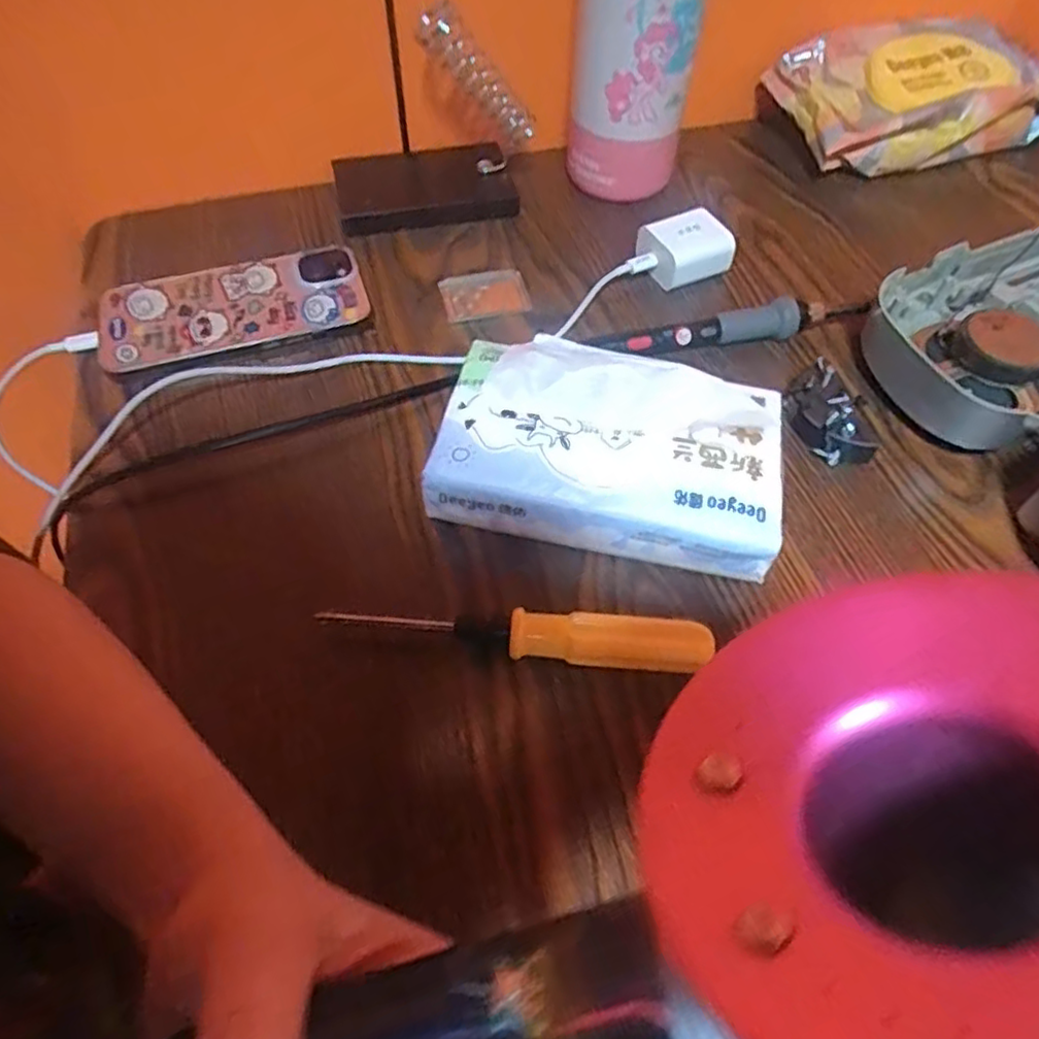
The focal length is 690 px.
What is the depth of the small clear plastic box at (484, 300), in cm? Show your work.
Edges: (443, 302), (526, 288)
Physical span across the line of sight ≈ 5.1 cm
Span in pixels = √((526 − 443)² + (302 − 288)²) = 84 px
Distance from the camera = focal length × physical span / span in pixels = 690 × 5.1 / 84 = 41.9 cm
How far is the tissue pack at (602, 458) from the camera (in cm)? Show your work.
Edges: (442, 417), (783, 486)
Physical span across the line of sight ≈ 15.9 cm
Span in pixels = √((783 − 442)² + (486 − 417)²) = 348 px
Distance from the camera = focal length × physical span / span in pixels = 690 × 15.9 / 348 = 31.5 cm
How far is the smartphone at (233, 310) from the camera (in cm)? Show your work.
Edges: (98, 334), (363, 281)
Physical span across the line of sight ≈ 15.3 cm
Span in pixels = √((363 − 98)² + (334 − 281)²) = 270 px
Distance from the camera = focal length × physical span / span in pixels = 690 × 15.3 / 270 = 39.1 cm
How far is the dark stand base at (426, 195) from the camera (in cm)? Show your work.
Edges: (336, 200), (512, 178)
Physical span across the line of sight ≈ 11.9 cm
Span in pixels = √((512 − 336)² + (200 − 178)²) = 177 px
Distance from the camera = focal length × physical span / span in pixels = 690 × 11.9 / 177 = 46.4 cm
